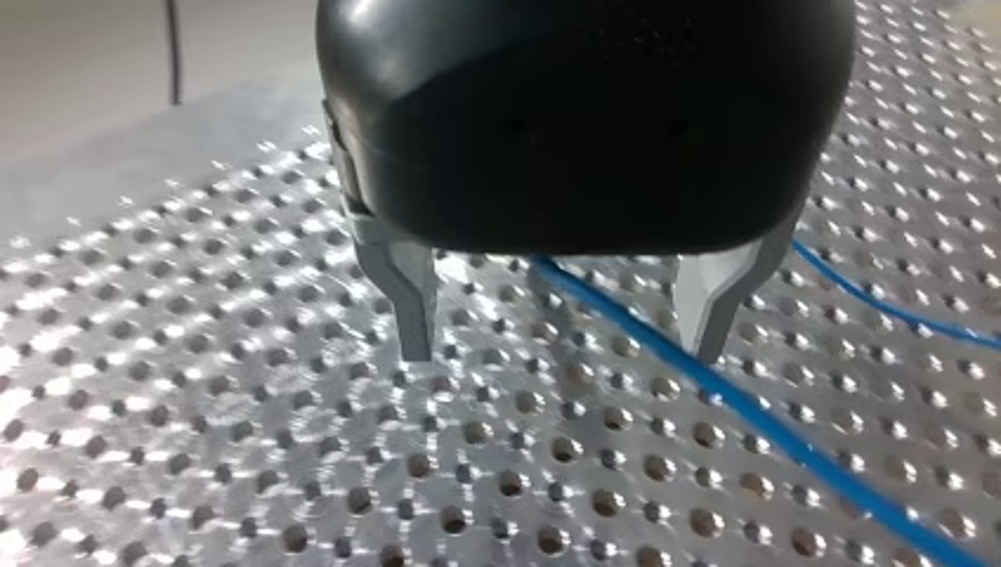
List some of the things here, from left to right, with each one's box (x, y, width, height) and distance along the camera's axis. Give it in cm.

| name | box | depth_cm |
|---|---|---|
| black cable | [165, 0, 17, 106] | 36.0 |
| blue cable | [534, 258, 453, 309] | 21.3 |
| blue cable | [793, 239, 208, 111] | 25.0 |

